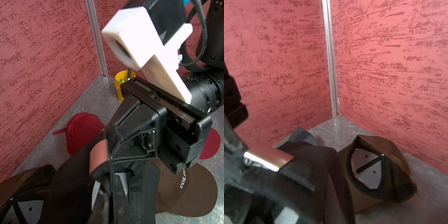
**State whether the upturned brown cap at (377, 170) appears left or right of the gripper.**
Right

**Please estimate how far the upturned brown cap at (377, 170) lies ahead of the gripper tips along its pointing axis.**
Approximately 10.1 inches

